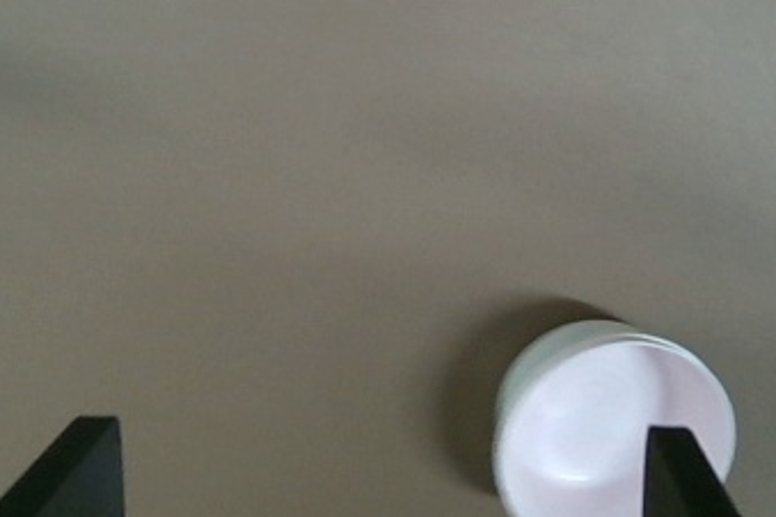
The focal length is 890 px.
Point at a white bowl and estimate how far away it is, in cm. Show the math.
Location: (582, 394)
Edge pixels: (511, 514), (692, 353)
Size in the image = sqrt((692 - 511)^2 + (514 - 353)^2) = 242 px
Physical size: about 11.9 cm
Distance = focal length * physical size / size in the image = 890 * 11.9 / 242 = 43.8 cm
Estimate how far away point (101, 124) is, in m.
0.410
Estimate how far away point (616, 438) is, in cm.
45.8
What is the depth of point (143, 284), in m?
0.428
